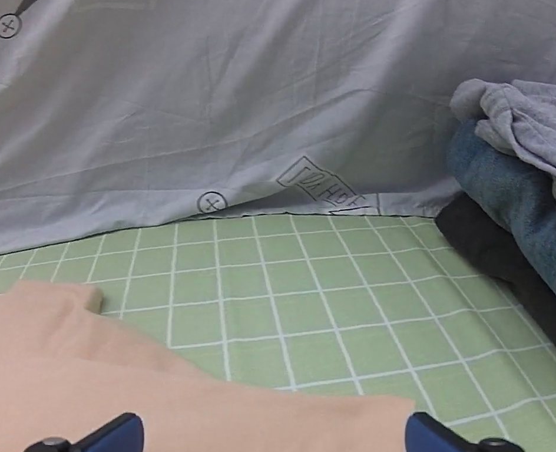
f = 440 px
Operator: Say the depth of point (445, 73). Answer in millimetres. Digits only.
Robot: 384
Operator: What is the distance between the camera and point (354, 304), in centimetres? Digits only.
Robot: 32.1
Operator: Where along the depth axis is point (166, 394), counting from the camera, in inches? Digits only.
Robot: 9.6
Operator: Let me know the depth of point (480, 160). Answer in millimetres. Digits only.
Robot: 323
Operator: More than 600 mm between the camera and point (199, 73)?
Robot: no
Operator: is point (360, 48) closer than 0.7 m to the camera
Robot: yes
